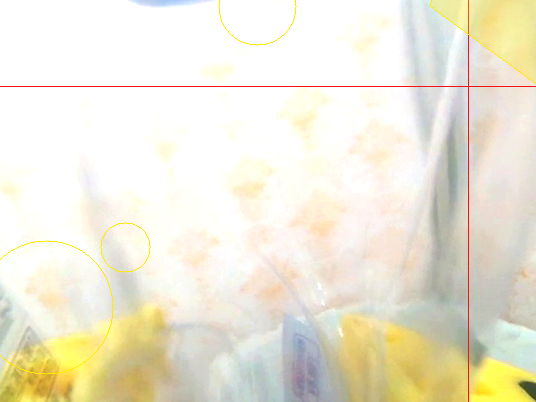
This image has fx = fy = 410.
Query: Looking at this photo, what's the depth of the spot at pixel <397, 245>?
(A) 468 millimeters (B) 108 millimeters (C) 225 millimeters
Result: (A)
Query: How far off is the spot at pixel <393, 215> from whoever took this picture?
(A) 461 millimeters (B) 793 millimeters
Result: (A)
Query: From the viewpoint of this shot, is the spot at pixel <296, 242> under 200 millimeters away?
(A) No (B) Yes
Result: (A)
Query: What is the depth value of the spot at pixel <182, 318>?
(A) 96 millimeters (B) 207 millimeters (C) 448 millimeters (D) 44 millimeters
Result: (C)
